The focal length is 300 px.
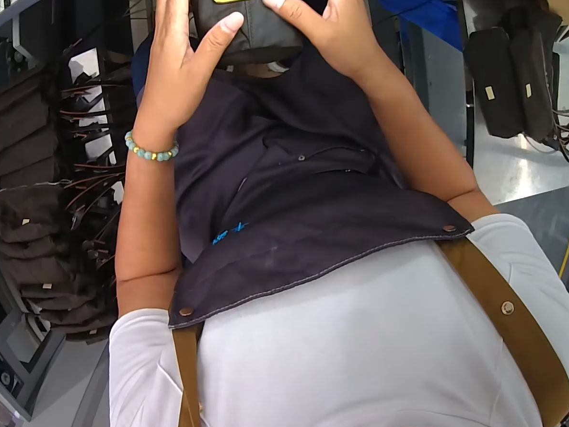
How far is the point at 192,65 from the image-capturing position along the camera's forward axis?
0.656 ft

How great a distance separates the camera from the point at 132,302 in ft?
0.948

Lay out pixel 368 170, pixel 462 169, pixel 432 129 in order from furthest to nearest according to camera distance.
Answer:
pixel 368 170 > pixel 462 169 > pixel 432 129

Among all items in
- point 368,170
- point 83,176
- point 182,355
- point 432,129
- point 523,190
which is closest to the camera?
point 182,355

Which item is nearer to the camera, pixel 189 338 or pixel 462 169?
pixel 189 338

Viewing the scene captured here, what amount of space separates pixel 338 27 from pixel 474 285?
225mm

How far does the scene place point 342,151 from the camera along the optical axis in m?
0.414

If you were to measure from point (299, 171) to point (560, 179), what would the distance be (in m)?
0.919

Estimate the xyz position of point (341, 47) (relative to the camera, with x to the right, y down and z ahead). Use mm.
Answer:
(47, -132, 208)

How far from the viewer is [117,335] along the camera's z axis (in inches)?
9.83

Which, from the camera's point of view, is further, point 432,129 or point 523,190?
point 523,190

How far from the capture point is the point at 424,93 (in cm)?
108.8

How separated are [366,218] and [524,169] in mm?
691

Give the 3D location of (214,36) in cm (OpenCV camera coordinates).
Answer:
(-5.3, -13.4, 19.2)

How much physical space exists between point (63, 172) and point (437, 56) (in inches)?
55.87

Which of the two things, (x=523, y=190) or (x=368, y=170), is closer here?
(x=368, y=170)

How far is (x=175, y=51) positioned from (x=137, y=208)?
6.33 inches

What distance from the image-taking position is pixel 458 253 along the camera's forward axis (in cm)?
20.1

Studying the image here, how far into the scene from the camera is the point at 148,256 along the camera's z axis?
304 mm

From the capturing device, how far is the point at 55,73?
418 mm

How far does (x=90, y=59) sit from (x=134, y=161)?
1.564ft

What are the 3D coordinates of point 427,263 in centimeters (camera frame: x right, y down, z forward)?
(10.8, 3.8, 20.3)

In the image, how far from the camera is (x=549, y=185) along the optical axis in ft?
2.115
